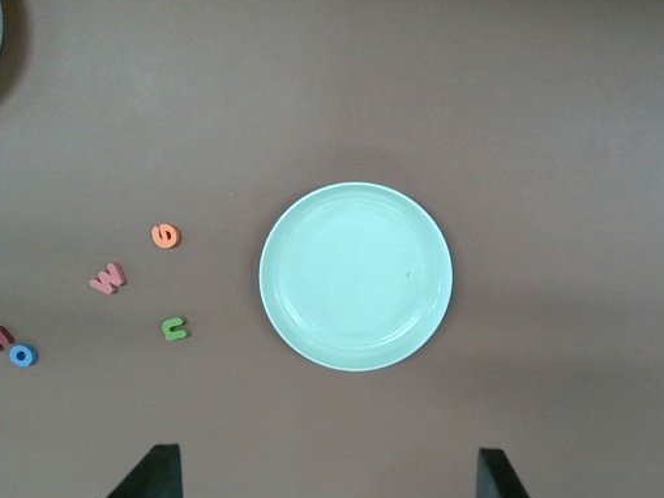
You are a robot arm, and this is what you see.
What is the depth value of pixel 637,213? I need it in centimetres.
51.4 cm.
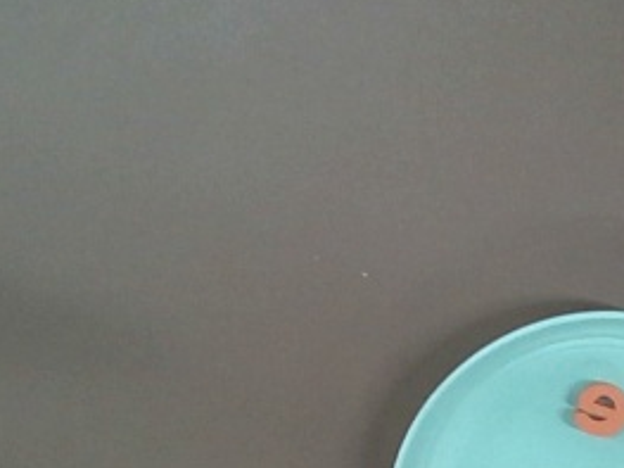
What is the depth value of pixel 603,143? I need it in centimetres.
41.2 cm.
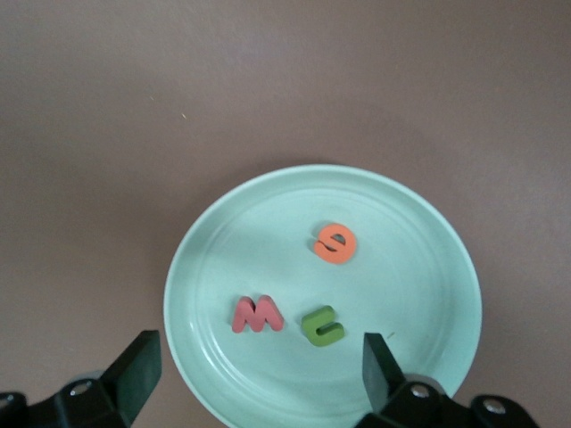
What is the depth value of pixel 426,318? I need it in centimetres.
23.1 cm.
